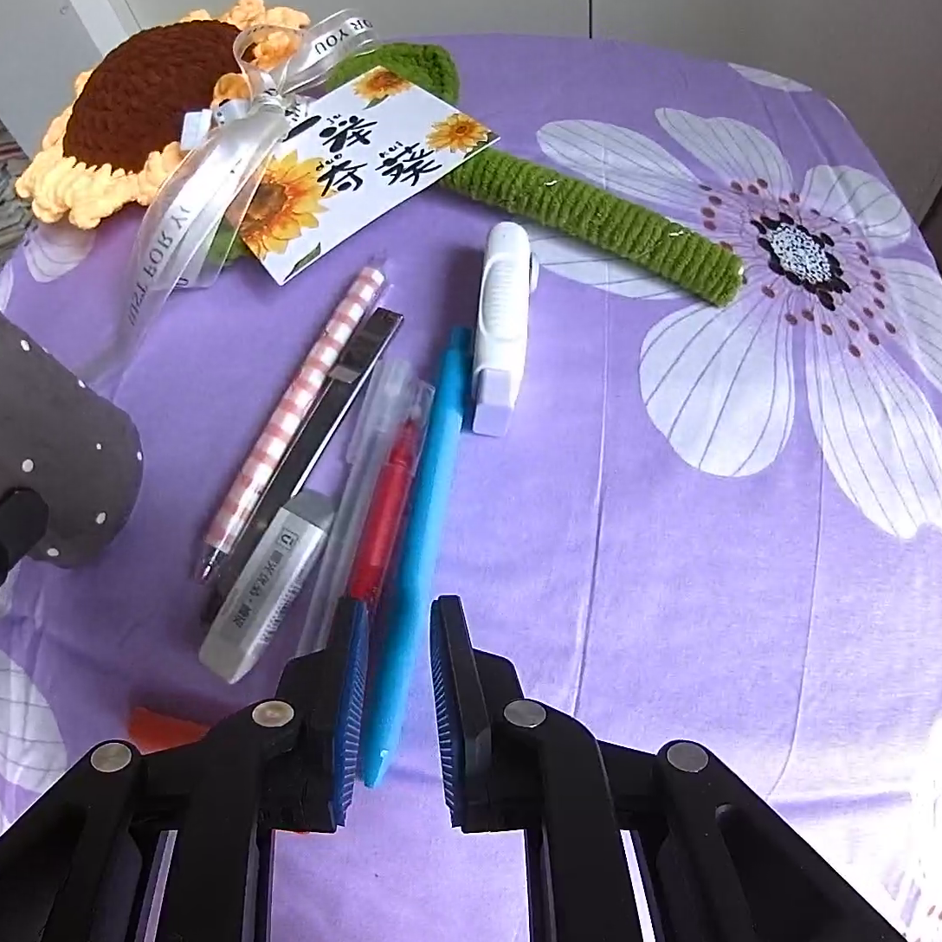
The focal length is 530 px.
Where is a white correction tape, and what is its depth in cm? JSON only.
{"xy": [500, 321], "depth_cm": 15.6}
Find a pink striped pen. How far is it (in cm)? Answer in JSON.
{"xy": [303, 403], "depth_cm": 17.7}
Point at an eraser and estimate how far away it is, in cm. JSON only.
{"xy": [268, 593], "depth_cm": 15.1}
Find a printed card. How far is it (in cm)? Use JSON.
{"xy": [352, 177], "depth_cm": 19.2}
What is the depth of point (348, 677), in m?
0.091
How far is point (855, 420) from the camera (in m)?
0.145
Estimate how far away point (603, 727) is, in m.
0.128
